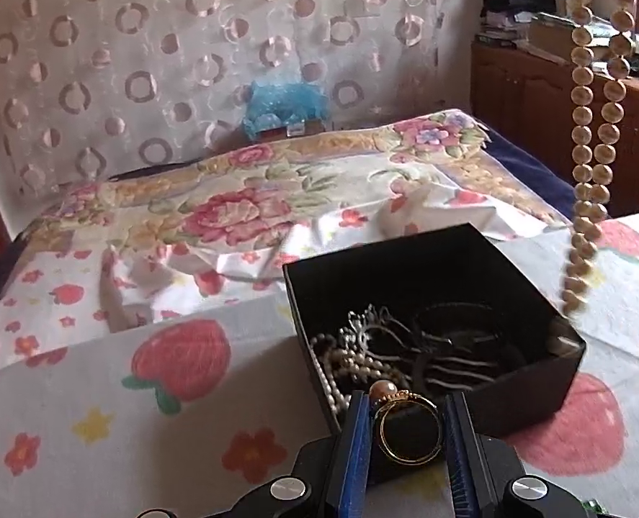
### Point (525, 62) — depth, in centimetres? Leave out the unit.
166.1

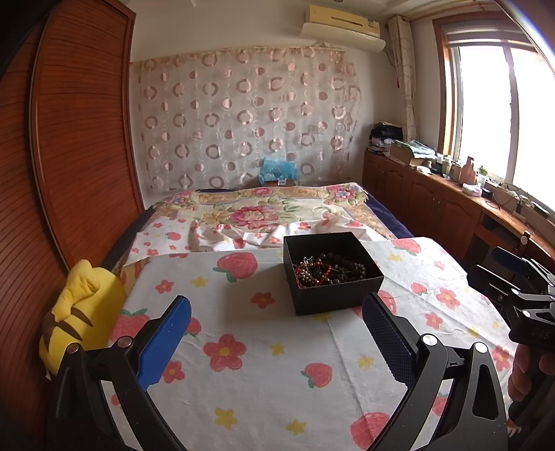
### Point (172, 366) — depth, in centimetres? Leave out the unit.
20.9

